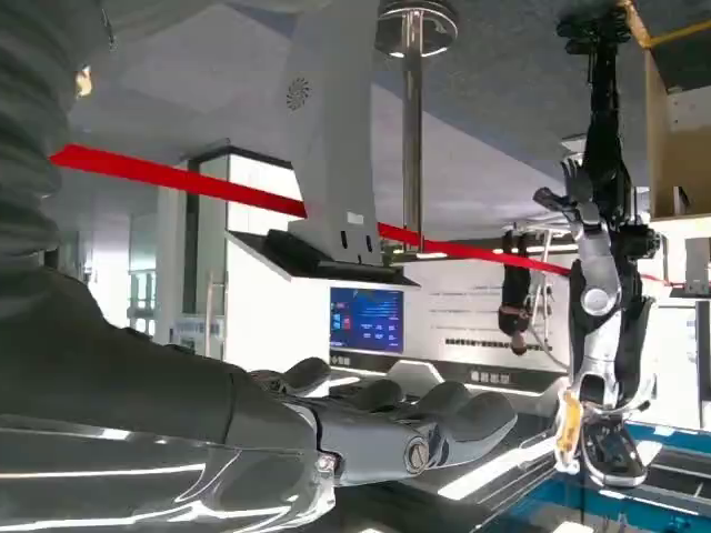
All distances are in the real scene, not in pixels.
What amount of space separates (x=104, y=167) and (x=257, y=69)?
148.5 centimetres

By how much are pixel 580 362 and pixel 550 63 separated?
4.734 ft

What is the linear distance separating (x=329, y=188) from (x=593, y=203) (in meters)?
0.873

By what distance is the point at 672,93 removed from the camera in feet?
7.983

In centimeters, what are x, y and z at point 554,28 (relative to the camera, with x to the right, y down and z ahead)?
(81.4, -97.2, 190.7)

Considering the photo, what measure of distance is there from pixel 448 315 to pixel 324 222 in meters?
7.968

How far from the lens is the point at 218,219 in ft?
11.252

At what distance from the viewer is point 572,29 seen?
5.967 feet

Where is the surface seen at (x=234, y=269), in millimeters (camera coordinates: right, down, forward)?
(-812, 20, 3332)

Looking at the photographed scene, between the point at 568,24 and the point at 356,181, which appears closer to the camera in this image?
the point at 356,181

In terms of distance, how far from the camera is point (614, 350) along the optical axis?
143.2cm

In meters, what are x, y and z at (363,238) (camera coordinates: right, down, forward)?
(0.026, -0.078, 1.328)

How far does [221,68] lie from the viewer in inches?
89.70

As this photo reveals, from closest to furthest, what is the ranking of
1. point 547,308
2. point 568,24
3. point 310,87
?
point 310,87 < point 568,24 < point 547,308

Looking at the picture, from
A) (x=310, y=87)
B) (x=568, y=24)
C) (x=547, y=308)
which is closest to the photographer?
(x=310, y=87)

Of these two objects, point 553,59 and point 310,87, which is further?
point 553,59

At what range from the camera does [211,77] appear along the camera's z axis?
2.364 meters

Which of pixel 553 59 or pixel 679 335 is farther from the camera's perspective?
pixel 679 335

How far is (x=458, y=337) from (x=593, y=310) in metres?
7.493

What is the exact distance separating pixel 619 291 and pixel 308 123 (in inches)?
41.31

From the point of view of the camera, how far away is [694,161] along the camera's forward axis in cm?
236.1

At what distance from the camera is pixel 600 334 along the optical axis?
1.444 metres

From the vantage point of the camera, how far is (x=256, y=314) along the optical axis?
11.383 feet
